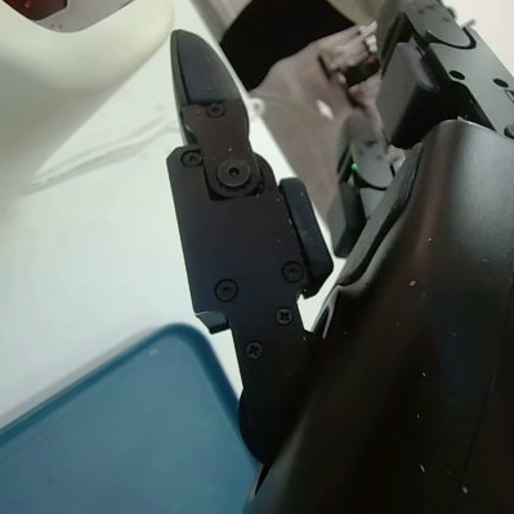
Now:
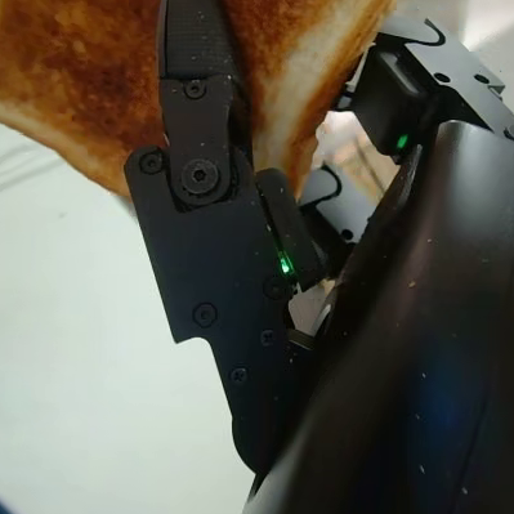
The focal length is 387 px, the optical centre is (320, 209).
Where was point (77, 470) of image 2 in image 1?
hidden
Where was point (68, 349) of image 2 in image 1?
hidden
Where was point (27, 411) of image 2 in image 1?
hidden
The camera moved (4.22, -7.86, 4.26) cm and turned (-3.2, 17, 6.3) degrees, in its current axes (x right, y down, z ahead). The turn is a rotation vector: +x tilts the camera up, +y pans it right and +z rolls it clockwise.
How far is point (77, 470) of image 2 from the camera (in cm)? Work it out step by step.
Match in image 1: hidden, so can't triangulate
Depth ≈ 30.2 cm
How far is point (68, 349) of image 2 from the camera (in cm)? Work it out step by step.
Match in image 1: hidden, so can't triangulate
Depth ≈ 35.1 cm
